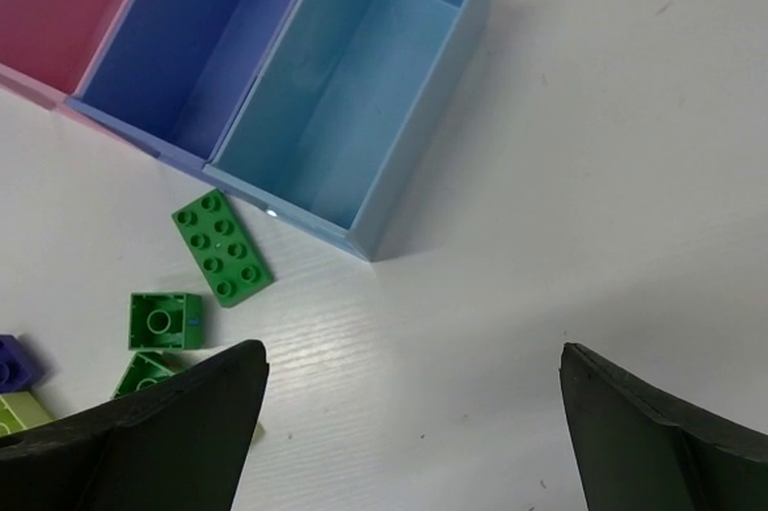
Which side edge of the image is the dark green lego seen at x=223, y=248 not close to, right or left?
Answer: Right.
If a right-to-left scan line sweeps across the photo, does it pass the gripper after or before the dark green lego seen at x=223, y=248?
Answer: Before.
